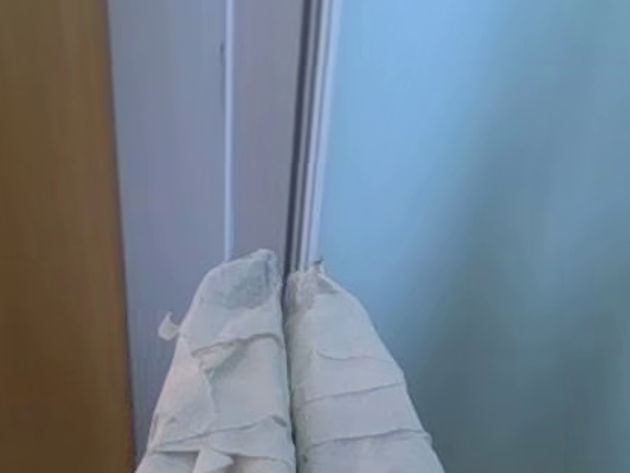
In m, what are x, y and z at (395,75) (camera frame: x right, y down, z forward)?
(0.054, -0.114, 0.740)

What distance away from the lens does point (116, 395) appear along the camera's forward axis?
71.8 cm

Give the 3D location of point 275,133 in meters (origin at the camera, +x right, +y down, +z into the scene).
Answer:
(-0.032, -0.074, 0.737)

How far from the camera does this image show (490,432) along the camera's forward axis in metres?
0.98

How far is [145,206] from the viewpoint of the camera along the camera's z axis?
75.6 cm

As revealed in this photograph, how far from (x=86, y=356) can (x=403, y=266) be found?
0.953ft

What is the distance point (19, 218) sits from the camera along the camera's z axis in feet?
2.01

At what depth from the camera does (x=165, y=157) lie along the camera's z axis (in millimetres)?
728

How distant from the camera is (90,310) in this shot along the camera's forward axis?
665 millimetres

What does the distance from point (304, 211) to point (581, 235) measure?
22.6 centimetres

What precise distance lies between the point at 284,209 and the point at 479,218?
0.522 ft

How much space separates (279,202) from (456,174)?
0.14 metres

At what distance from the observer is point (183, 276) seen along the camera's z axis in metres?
0.79

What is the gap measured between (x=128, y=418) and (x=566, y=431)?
0.46 m

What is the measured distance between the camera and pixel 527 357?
92.3 centimetres

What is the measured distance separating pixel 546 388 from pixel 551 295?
11.5cm

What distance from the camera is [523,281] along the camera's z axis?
866mm

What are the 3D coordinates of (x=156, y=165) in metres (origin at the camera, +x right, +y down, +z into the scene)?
(-0.119, -0.052, 0.732)
